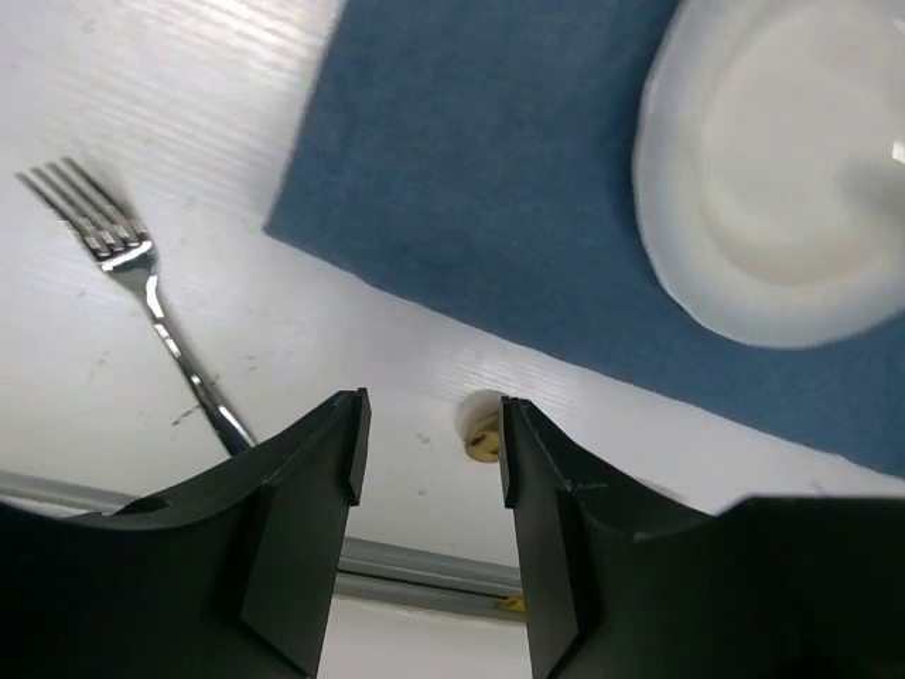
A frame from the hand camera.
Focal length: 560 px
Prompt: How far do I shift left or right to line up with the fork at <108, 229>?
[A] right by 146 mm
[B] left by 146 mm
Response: [B]

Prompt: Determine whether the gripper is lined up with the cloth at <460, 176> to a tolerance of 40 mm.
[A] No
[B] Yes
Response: [B]

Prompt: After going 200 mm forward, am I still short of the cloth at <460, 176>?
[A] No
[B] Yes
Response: [A]

